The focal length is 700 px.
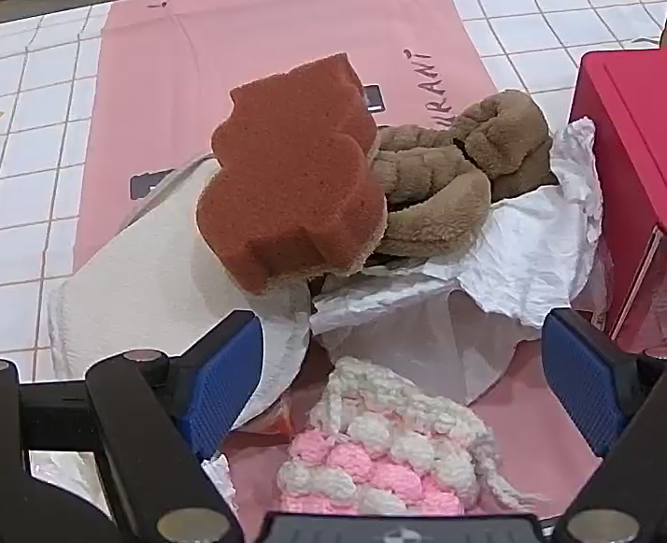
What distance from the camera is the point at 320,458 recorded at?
0.972 feet

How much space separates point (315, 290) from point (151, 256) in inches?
3.23

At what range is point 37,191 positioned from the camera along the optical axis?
444mm

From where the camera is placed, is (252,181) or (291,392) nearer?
(252,181)

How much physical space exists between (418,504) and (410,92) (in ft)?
0.978

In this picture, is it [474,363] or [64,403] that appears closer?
[64,403]

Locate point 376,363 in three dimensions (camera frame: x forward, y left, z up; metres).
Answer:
(0.330, -0.020, -0.044)

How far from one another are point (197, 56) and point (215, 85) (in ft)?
0.134

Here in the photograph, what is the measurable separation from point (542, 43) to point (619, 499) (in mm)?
502

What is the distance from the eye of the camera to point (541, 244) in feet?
0.981

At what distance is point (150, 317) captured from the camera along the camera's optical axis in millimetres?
310

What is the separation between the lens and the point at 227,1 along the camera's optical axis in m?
0.548

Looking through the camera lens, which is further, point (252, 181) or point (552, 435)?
point (552, 435)

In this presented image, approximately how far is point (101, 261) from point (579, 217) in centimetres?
23.3

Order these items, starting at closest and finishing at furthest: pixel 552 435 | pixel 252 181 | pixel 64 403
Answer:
pixel 64 403, pixel 252 181, pixel 552 435

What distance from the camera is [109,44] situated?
534 millimetres

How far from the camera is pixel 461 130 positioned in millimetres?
344

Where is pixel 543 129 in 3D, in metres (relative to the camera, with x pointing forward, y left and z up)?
(0.332, -0.105, 0.070)

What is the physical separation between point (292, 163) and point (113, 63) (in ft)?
0.993

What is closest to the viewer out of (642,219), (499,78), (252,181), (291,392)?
(642,219)

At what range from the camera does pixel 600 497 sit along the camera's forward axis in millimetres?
67

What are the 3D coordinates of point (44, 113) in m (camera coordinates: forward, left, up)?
(0.492, 0.224, 0.113)

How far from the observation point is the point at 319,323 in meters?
0.302
